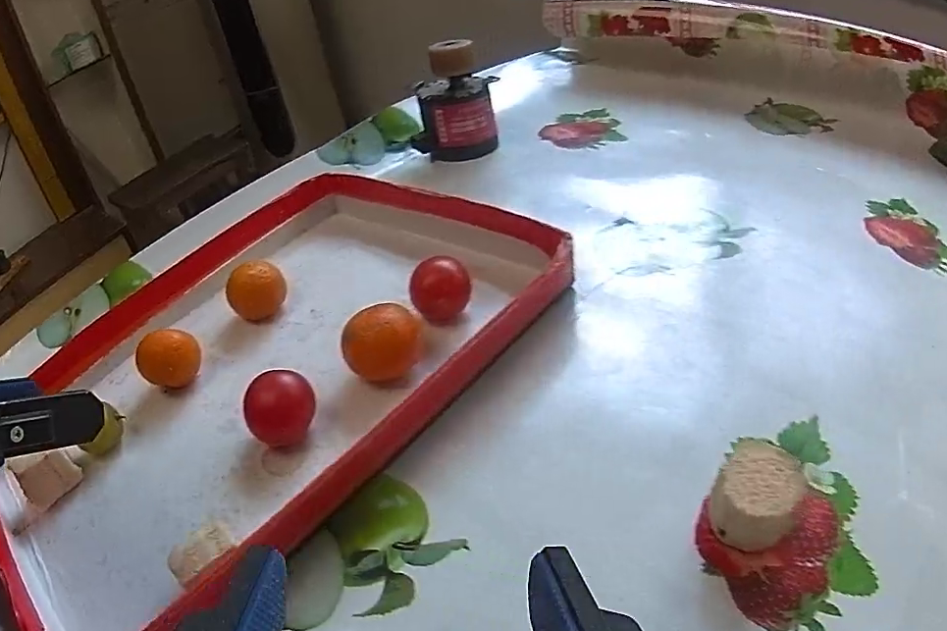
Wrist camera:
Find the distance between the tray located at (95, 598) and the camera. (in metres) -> About 0.226 metres.
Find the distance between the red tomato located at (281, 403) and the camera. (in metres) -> About 0.250 metres.
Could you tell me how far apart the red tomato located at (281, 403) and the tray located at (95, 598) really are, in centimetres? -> Roughly 11.9 centimetres.
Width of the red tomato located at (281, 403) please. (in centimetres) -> roughly 3.1 centimetres
